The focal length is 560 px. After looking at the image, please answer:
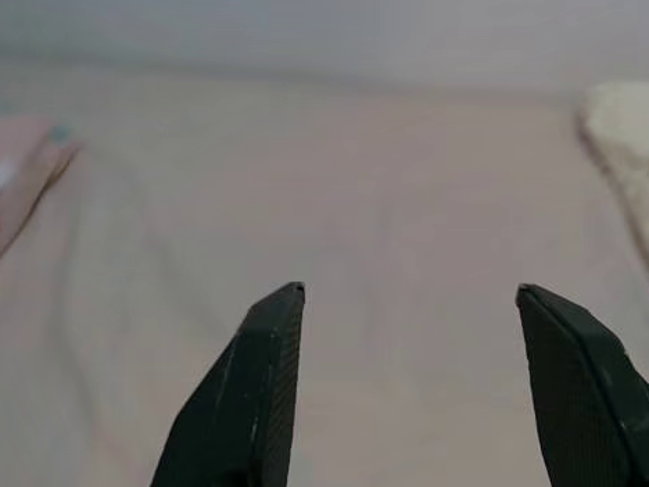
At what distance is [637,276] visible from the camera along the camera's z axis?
58.2 centimetres

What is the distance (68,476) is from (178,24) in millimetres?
694

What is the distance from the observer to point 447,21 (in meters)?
0.833

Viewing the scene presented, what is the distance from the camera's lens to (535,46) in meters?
0.839

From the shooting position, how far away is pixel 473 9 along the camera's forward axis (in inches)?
32.18

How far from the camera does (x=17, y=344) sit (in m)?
0.514

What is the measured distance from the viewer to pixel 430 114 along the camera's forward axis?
0.835 metres

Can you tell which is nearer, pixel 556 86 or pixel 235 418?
pixel 235 418

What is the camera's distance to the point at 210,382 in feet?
0.257

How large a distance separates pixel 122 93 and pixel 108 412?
0.544 meters

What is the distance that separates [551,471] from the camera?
0.301ft

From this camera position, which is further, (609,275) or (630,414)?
(609,275)

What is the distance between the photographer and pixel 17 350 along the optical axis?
0.510m

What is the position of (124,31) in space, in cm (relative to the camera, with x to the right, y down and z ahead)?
(-31.8, -33.8, 90.6)

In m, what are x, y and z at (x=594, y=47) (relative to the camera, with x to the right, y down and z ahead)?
(0.412, -0.299, 0.829)

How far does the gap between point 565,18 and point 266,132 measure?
474 mm

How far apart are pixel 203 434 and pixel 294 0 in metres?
0.867

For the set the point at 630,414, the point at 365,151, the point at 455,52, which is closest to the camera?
the point at 630,414

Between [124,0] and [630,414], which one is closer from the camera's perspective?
[630,414]

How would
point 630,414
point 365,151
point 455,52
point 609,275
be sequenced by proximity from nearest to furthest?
point 630,414 < point 609,275 < point 365,151 < point 455,52

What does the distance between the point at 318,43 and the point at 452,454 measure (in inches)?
25.97

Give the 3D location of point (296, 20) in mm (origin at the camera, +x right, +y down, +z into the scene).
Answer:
(-43, -343, 862)

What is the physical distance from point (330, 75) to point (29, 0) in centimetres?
48.1
